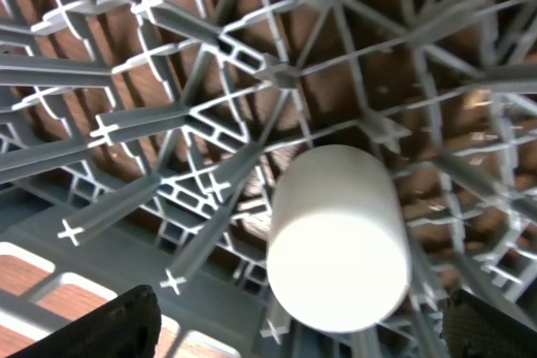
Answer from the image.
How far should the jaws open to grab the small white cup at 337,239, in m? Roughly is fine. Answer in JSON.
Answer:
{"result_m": 0.05}
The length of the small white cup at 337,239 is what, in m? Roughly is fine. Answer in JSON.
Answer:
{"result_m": 0.09}
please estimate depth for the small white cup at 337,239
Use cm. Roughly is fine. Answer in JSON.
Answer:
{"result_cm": 13}
